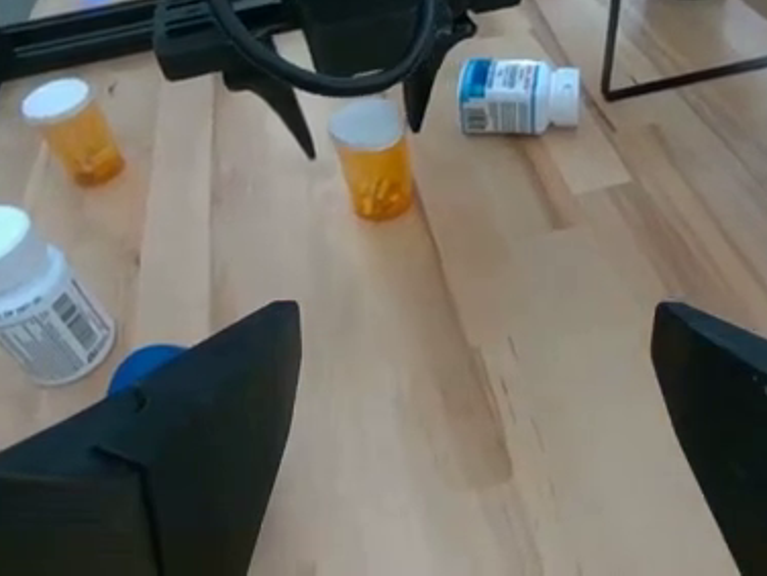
In this image, the white bottle sits on the gripper's right.
In the gripper's forward direction, the gap from the tips to the white bottle measures 348 millimetres.
